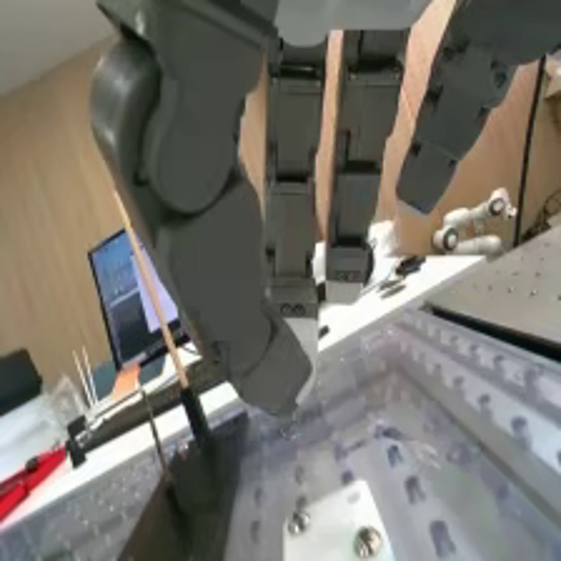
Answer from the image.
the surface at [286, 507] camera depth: 0.17 meters
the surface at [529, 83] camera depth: 2.62 meters
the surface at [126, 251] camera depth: 1.04 meters
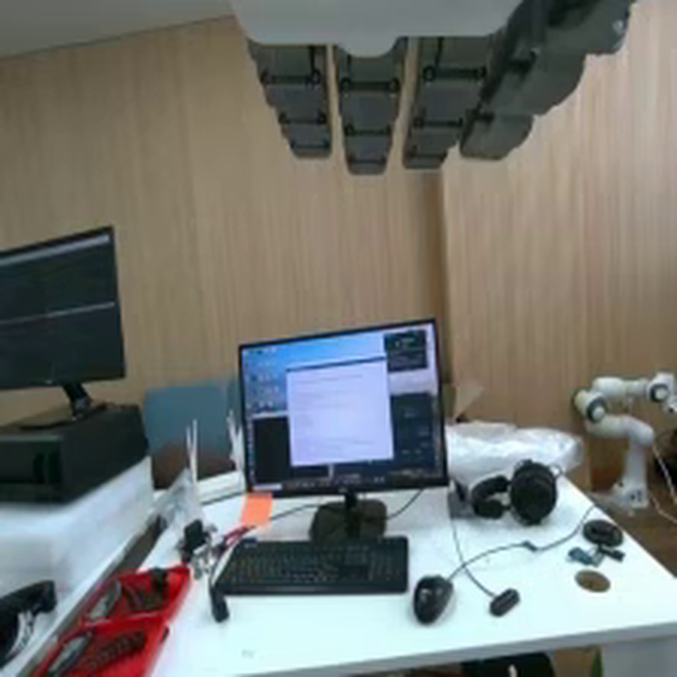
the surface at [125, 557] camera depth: 1.14 meters
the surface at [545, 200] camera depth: 2.46 meters
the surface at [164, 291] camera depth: 2.79 meters
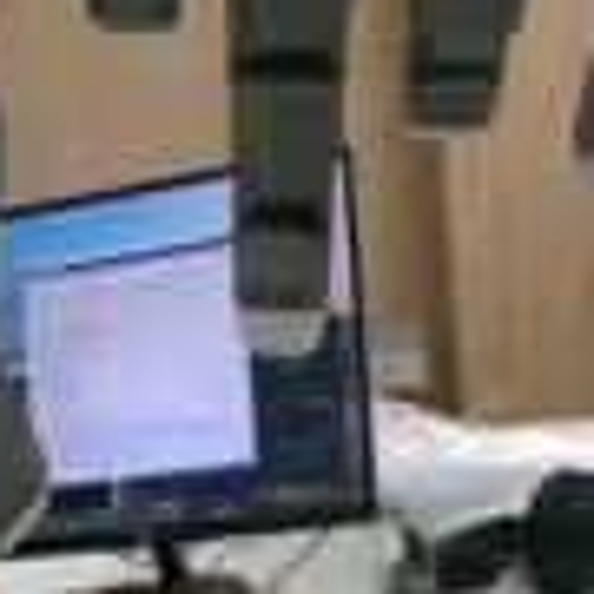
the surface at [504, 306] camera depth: 2.51 meters
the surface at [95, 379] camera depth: 1.05 meters
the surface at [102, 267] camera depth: 1.06 meters
